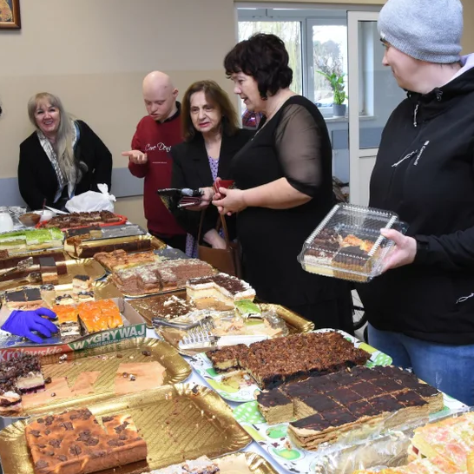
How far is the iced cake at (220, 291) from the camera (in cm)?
244.3
